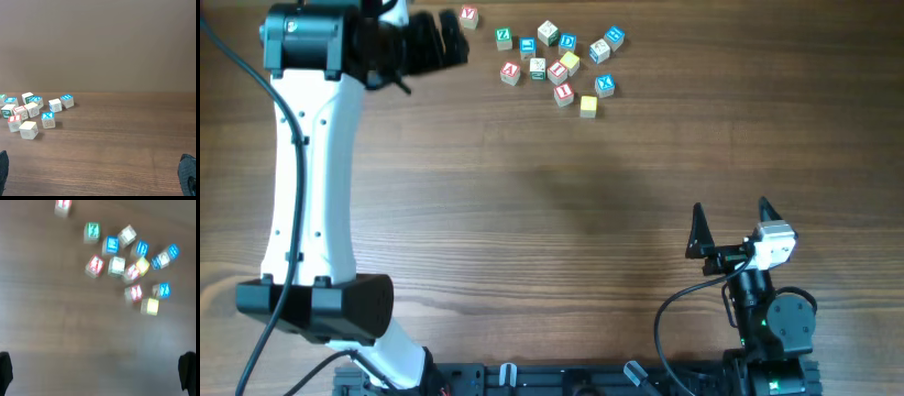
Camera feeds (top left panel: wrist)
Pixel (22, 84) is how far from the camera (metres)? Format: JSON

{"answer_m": 0.653}

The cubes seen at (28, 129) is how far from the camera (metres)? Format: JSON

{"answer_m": 0.394}

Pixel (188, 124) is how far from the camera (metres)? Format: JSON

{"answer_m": 0.433}

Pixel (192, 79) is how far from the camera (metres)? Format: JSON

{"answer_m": 0.581}

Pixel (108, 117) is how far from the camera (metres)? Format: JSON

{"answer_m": 0.474}

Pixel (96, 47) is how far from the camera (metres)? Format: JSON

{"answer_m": 0.567}

